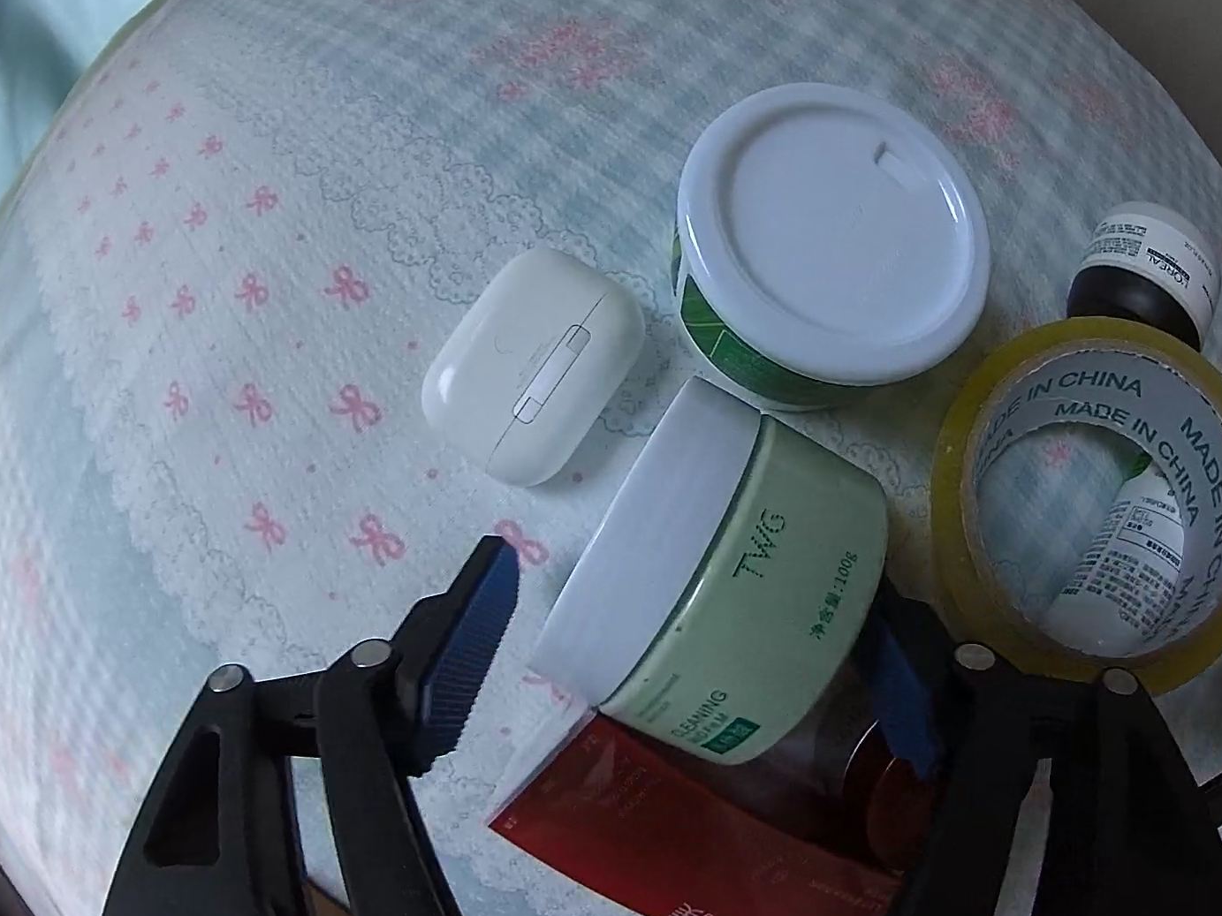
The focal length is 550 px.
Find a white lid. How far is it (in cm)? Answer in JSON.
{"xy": [834, 232], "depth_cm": 10.1}
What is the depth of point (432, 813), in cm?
11.6
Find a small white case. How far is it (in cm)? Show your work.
Location: (550, 339)
Opposite edges: (467, 458), (596, 271)
Size in the image = sqrt((596 - 467)^2 + (458 - 271)^2) = 227 px
True size ≈ 5.6 cm
Depth = focal length * true size / size in the image = 550 * 5.6 / 227 = 13.6 cm
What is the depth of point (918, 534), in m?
0.141
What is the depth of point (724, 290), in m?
0.097
